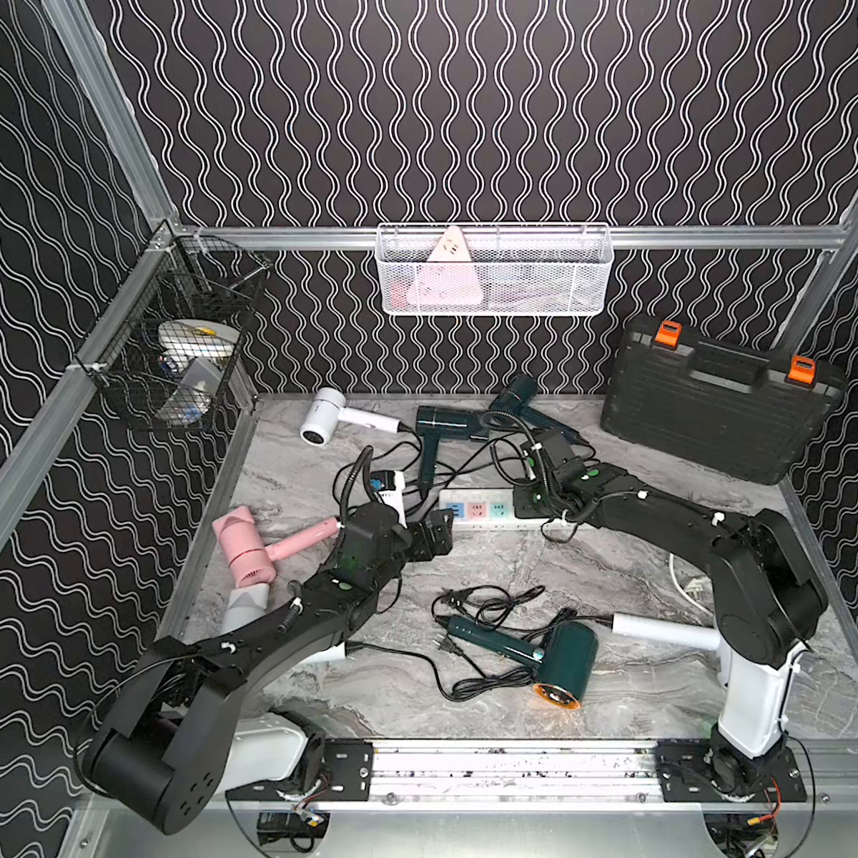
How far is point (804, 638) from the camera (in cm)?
55.0
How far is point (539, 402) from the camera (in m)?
1.230
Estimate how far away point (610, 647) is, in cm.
87.8
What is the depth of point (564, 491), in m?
0.696
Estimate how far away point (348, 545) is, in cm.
66.8
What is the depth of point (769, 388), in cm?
89.8
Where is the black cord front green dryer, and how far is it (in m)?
(499, 604), 0.878 m
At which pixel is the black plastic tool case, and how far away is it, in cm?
(748, 415), 95.2 cm
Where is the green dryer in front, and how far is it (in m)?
(564, 660), 0.815 m
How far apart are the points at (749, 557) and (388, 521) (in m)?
0.417
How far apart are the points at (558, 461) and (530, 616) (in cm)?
31.7
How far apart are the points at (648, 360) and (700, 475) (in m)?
0.295
